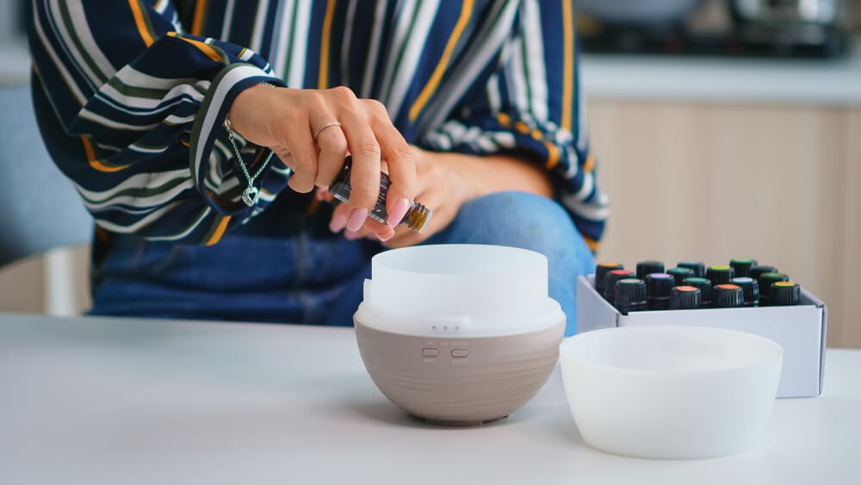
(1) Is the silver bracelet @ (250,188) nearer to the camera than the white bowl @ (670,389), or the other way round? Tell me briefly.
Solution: The white bowl is in front.
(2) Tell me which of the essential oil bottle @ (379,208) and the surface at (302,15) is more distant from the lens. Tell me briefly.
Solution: My answer is the surface at (302,15).
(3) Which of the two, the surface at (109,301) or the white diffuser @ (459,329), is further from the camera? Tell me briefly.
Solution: The surface at (109,301), by depth.
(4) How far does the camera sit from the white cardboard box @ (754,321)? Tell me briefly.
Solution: About 96.7 centimeters from the camera.
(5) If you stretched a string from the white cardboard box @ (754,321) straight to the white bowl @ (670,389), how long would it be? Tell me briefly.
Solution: My estimate is 13.5 centimeters.
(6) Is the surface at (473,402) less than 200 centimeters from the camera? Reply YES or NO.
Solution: YES.
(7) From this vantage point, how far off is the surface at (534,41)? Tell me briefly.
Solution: The surface at (534,41) sits about 147.1 centimeters away.
